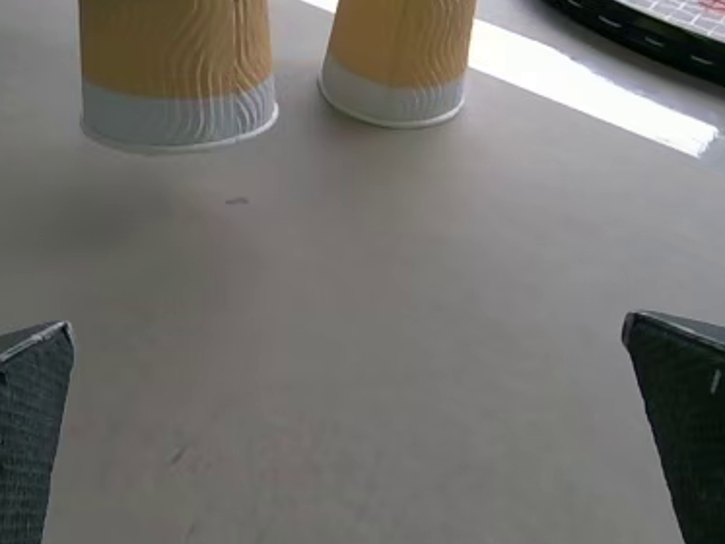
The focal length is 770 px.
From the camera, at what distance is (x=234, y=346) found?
228 millimetres

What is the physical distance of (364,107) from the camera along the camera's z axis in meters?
0.340

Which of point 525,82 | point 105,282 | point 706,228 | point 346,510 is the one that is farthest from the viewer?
point 525,82

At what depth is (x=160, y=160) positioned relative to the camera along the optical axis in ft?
0.974

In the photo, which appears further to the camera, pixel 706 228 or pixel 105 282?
pixel 706 228

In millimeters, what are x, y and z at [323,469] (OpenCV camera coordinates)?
(-10, 52, 200)

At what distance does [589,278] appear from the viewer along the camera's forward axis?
27.5cm

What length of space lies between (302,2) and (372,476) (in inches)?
12.20

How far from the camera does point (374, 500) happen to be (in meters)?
0.195

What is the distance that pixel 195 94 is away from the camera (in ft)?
0.846

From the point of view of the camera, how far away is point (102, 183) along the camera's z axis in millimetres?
281

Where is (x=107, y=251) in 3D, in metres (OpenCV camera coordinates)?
(-0.087, -0.007, 0.252)

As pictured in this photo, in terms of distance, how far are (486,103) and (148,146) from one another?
172 millimetres

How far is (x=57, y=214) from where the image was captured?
263 mm

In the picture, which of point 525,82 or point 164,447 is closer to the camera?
point 164,447

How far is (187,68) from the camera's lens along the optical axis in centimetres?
25.3

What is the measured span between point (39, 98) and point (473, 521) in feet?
0.822

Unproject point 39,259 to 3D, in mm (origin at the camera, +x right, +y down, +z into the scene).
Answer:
(-107, -4, 244)

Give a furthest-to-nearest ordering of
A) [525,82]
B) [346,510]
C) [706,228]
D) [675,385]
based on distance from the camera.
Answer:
[525,82] → [706,228] → [346,510] → [675,385]

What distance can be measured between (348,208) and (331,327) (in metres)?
0.064

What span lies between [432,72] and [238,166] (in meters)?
0.098

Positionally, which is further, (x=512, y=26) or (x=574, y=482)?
(x=512, y=26)
